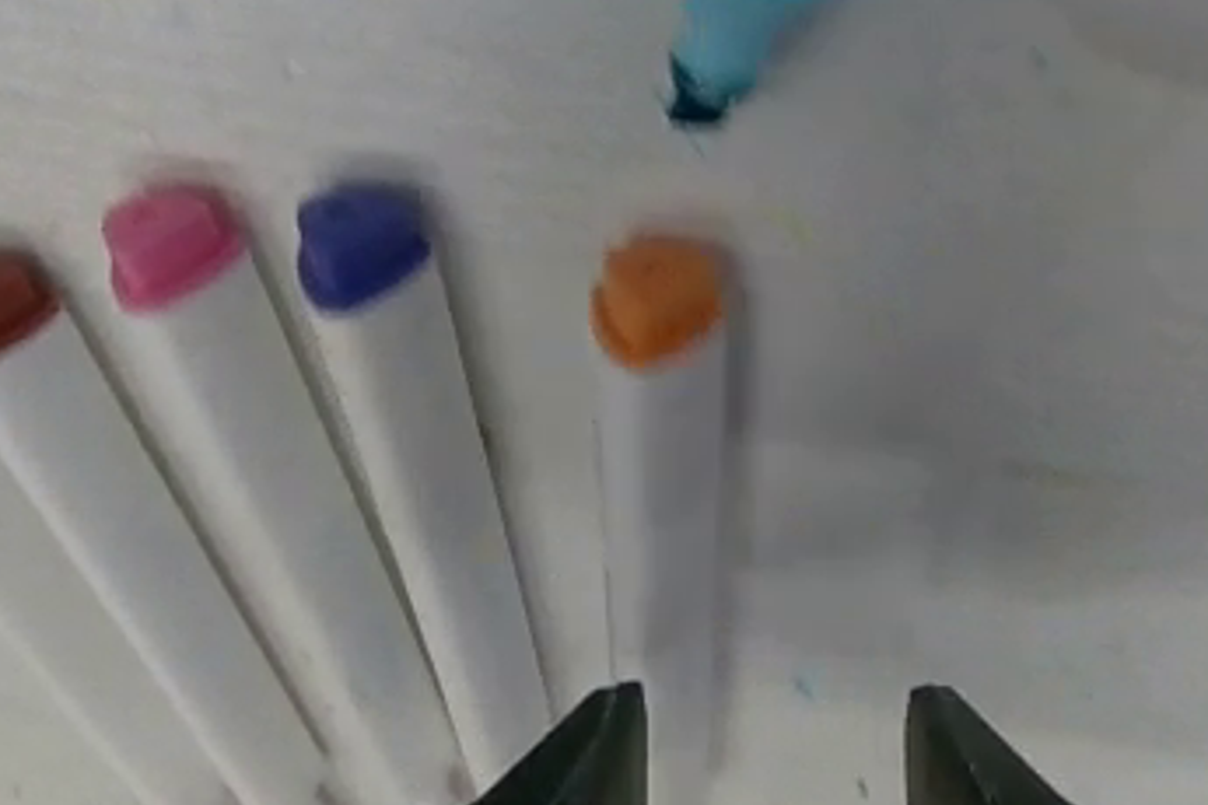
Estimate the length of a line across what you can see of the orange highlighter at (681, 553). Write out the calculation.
True size ≈ 1.3 cm
Opposite edges: (607, 553), (723, 553)
Apparent size = 723 − 607 = 116 px
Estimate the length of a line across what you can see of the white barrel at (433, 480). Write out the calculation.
True size ≈ 1.3 cm
Opposite edges: (372, 498), (487, 466)
Apparent size = √((487 − 372)² + (498 − 466)²) = 119 px
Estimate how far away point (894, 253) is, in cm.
13.0
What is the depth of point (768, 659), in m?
0.175
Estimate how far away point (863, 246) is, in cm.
13.0
